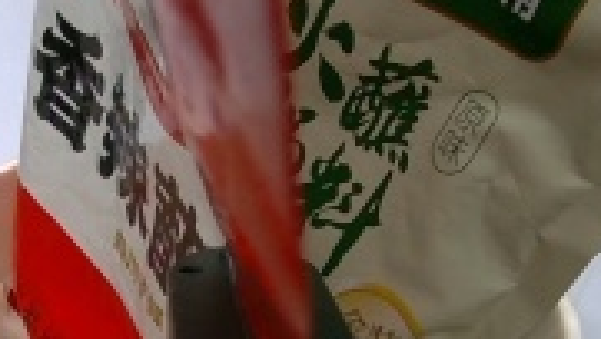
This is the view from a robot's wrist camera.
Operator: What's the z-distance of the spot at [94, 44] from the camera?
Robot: about 15.0 cm
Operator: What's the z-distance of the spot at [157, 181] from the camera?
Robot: about 11.5 cm
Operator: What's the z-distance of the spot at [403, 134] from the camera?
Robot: about 15.8 cm
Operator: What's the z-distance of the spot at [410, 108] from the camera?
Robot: about 15.6 cm
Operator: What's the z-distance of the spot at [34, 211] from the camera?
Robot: about 17.4 cm
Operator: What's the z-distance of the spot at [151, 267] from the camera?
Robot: about 13.4 cm
